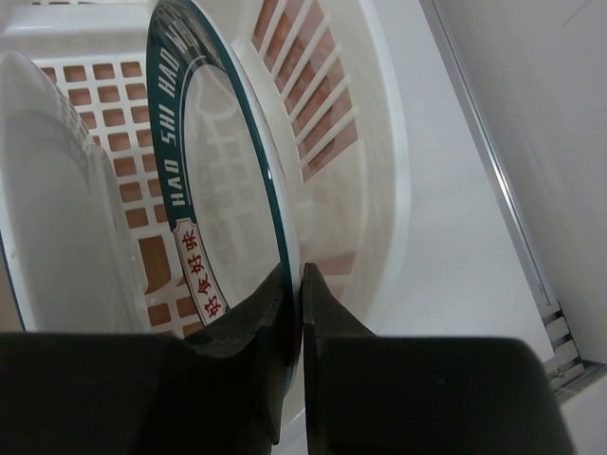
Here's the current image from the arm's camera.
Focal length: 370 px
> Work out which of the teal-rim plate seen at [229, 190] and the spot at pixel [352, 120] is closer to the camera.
The teal-rim plate seen at [229, 190]
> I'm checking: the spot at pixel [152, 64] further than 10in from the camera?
No
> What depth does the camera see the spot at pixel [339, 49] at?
Roughly 9.7in
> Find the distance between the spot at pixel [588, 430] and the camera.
Roughly 1.1in
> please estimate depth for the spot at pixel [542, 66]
Roughly 16.6in
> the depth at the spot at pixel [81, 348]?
Roughly 1.3in
